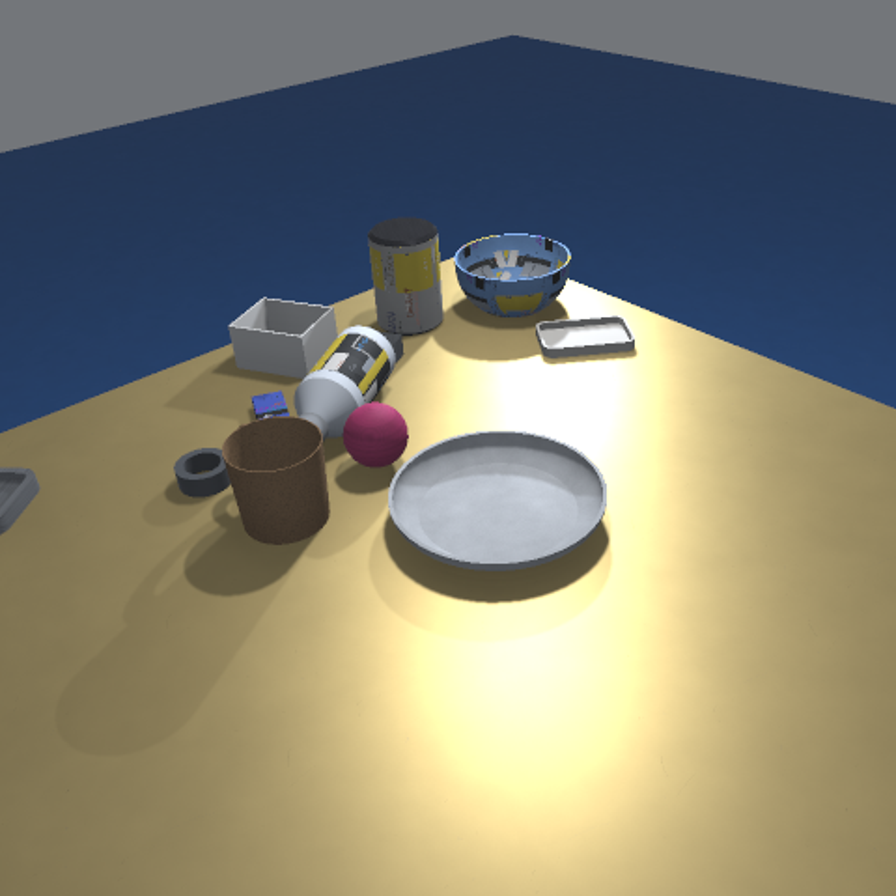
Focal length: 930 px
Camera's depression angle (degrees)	35°
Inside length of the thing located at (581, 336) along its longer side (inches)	3.6 inches
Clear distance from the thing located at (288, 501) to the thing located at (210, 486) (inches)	0.7 inches
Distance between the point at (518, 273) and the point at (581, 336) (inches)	6.3 inches
